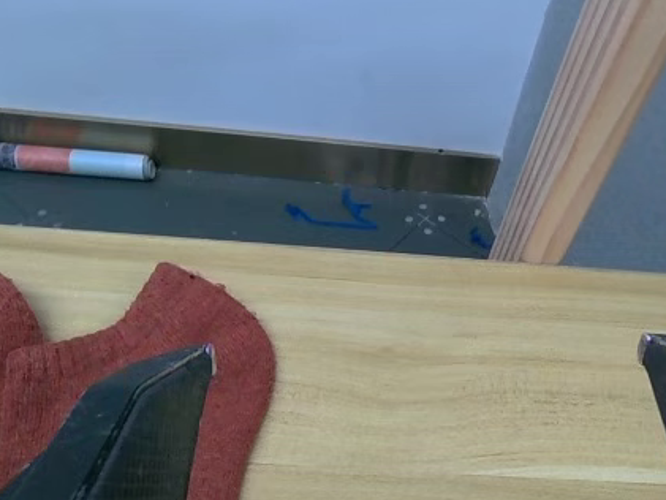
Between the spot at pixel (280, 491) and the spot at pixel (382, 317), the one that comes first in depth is the spot at pixel (280, 491).
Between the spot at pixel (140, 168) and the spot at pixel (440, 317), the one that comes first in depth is the spot at pixel (440, 317).
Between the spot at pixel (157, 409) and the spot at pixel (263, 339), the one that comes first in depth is the spot at pixel (157, 409).
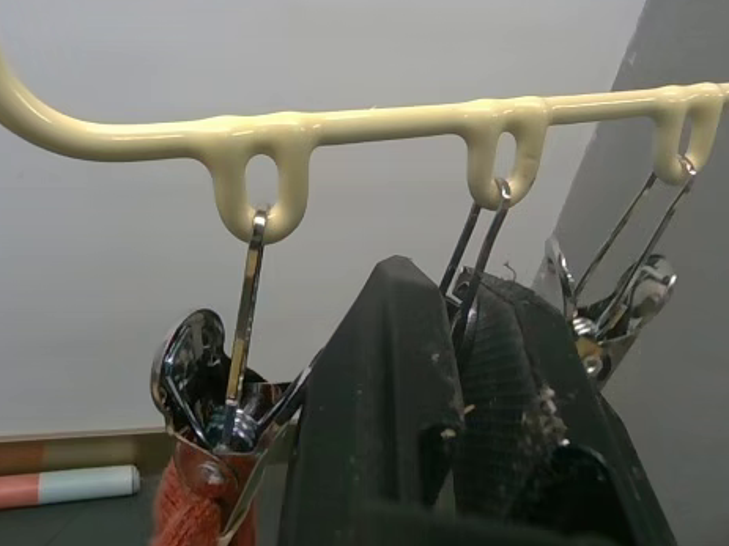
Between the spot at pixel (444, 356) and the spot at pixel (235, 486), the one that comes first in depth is the spot at pixel (444, 356).
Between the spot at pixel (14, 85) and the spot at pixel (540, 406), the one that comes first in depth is the spot at pixel (540, 406).
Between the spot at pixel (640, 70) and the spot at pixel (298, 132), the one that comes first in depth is the spot at pixel (298, 132).
